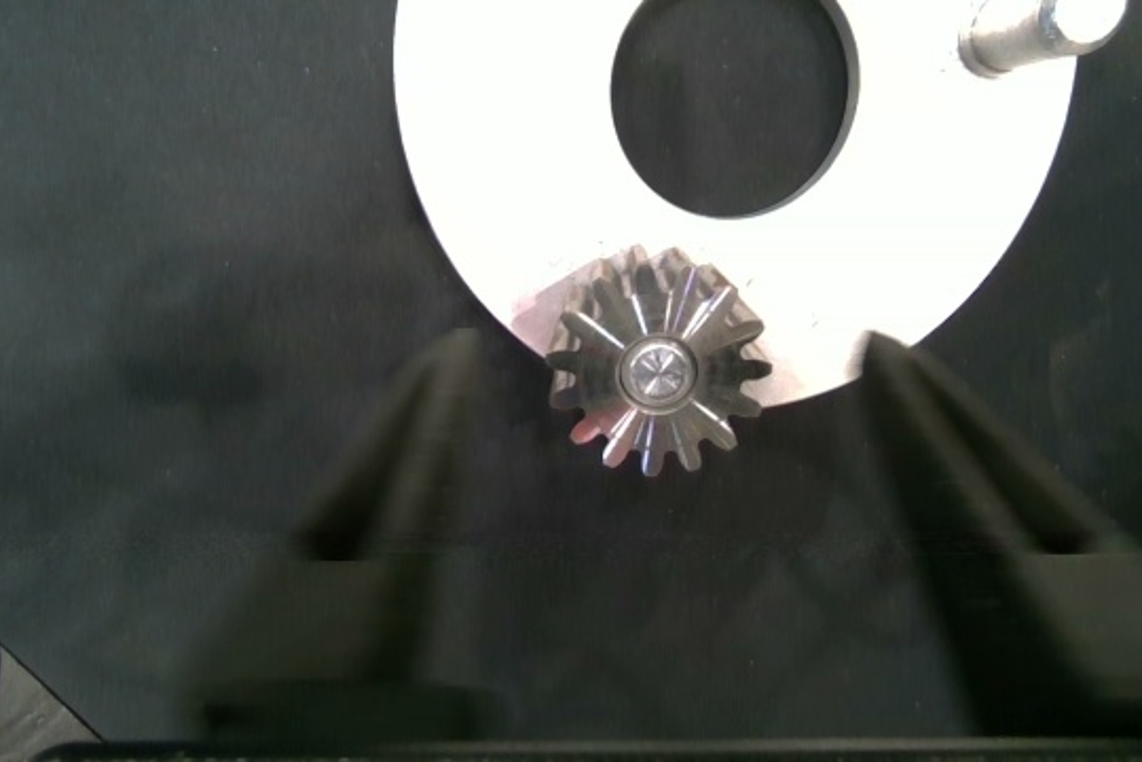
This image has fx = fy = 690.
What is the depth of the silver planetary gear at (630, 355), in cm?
12.3
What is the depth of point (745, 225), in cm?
14.4
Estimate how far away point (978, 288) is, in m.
0.156
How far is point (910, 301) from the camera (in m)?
0.150
